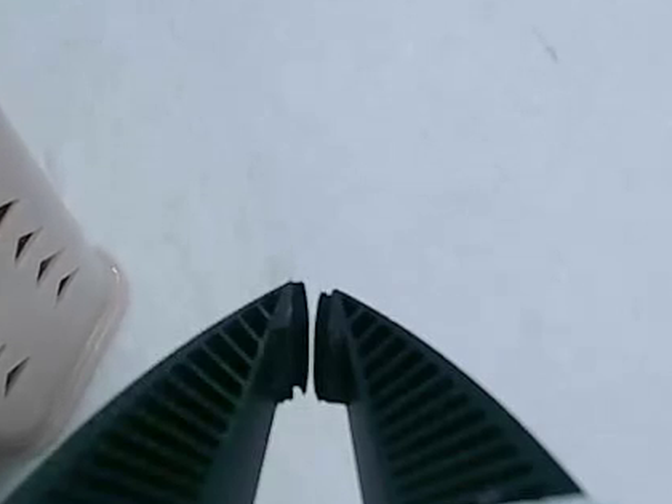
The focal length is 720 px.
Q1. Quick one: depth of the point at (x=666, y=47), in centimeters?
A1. 30 centimeters

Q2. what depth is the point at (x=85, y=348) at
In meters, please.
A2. 0.24 meters

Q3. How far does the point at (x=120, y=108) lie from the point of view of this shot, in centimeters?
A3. 28 centimeters

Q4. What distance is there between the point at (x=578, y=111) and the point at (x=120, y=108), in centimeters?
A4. 18 centimeters

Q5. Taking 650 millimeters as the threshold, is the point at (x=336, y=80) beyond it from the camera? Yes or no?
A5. No

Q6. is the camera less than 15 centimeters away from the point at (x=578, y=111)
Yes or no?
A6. No

